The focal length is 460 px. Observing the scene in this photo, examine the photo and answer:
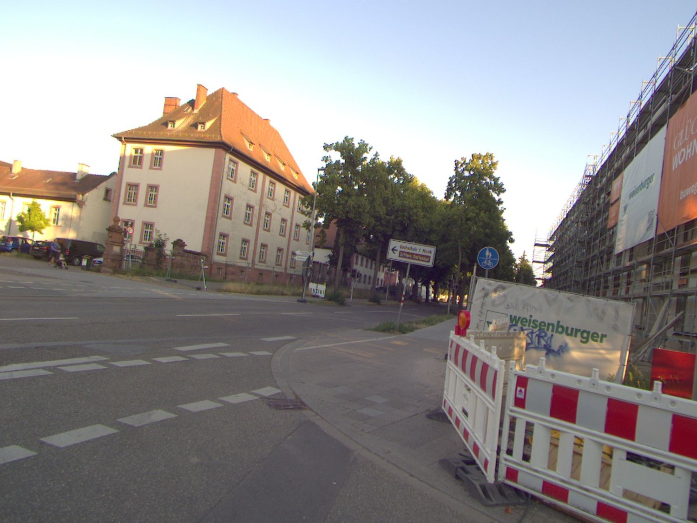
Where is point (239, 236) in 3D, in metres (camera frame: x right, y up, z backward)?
(-10.43, 2.30, -44.91)

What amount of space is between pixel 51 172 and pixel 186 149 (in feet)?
63.2

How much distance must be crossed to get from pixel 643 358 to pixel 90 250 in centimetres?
3888

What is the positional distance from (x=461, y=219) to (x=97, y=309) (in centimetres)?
3446

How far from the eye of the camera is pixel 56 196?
45950 millimetres

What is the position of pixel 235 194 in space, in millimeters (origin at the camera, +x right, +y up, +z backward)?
(-10437, 6001, -43547)

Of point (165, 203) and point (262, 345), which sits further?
point (165, 203)

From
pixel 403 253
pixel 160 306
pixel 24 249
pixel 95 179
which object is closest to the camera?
pixel 160 306

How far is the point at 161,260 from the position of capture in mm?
35935

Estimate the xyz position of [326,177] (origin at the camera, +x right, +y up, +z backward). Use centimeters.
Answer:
(-166, 618, -3548)

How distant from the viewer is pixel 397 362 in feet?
30.8

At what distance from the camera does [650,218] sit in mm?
25157

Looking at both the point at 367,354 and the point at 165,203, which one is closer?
the point at 367,354

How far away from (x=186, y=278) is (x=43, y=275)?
14356 millimetres

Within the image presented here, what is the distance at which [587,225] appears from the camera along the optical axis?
157 feet

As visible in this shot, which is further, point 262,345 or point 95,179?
point 95,179

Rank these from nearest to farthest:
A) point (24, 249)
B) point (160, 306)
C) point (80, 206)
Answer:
point (160, 306)
point (24, 249)
point (80, 206)

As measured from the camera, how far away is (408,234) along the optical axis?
4895cm

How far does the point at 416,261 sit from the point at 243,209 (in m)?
31.7

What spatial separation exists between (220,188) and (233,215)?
305 centimetres

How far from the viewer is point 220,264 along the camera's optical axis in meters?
42.3

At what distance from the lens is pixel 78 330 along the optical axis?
8457 mm

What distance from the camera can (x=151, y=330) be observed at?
9613mm
